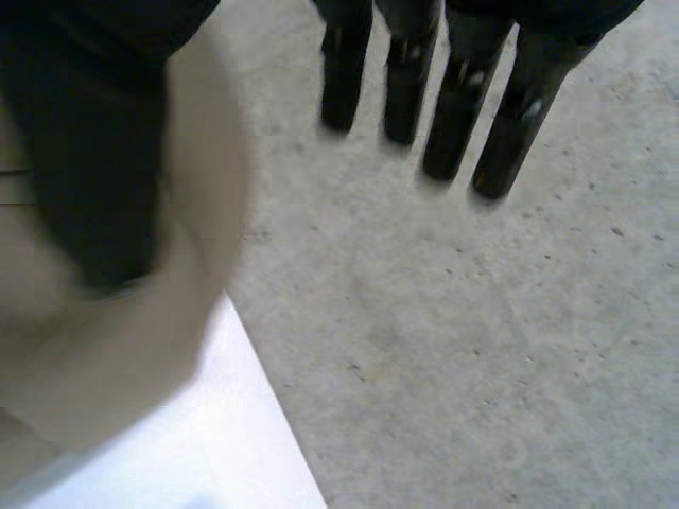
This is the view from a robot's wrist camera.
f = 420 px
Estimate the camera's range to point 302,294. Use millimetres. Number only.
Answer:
526
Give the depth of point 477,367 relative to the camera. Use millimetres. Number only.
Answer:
483
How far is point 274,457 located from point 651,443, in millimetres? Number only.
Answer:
408
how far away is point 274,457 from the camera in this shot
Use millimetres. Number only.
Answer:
453
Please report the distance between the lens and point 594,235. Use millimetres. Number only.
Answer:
461
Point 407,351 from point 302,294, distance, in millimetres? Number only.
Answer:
146
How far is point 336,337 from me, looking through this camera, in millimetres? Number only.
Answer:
516
